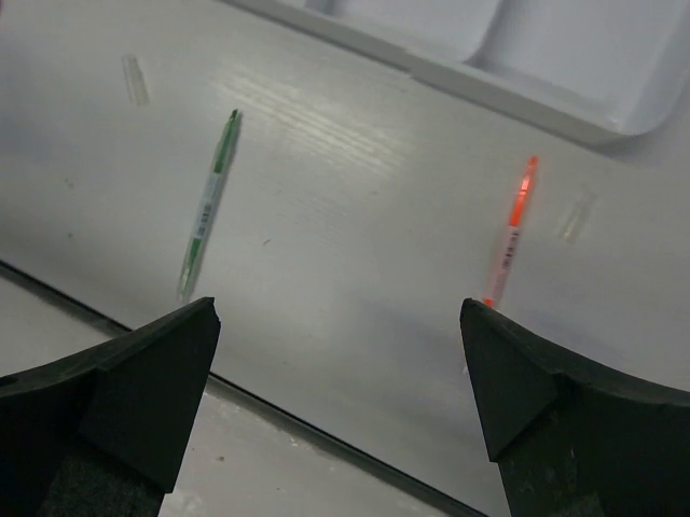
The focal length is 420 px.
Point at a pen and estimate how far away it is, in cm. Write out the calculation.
Location: (226, 145)
Opposite edges: (180, 301), (236, 109)
Apparent size = √((236 − 180)² + (301 − 109)²) = 200 px
True size ≈ 14.5 cm
Distance from the camera = focal length × true size / apparent size = 420 × 14.5 / 200 = 30.4 cm
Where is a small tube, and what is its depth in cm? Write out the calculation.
Location: (137, 91)
Opposite edges: (128, 55), (141, 104)
Apparent size = √((141 − 128)² + (104 − 55)²) = 51 px
True size ≈ 3.5 cm
Distance from the camera = focal length × true size / apparent size = 420 × 3.5 / 51 = 28.8 cm
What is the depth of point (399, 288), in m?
0.28
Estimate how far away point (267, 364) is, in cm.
30.8
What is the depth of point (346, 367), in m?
0.30
